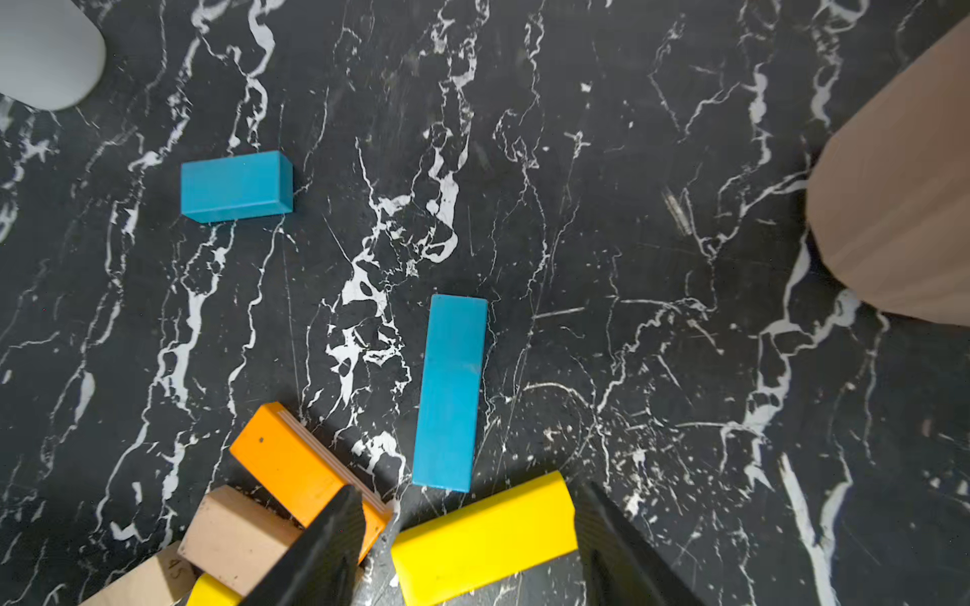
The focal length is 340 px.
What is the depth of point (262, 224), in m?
0.205
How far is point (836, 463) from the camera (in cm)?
16.9
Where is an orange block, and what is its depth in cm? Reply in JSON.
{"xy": [281, 453], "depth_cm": 17.5}
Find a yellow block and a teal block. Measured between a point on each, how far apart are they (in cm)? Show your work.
Yellow block: pixel (513, 531), depth ~ 16.4 cm
Teal block: pixel (240, 186), depth ~ 19.1 cm
Difference in the image plane ~ 22.3 cm
Depth difference = 19.1 - 16.4 = 2.7 cm
Total distance = sqrt(difference in the image plane**2 + depth difference**2) = sqrt(22.3**2 + 2.7**2) = 22.5 cm
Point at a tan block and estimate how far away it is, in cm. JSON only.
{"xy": [237, 539], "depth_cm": 17.1}
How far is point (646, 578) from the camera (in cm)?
6.5
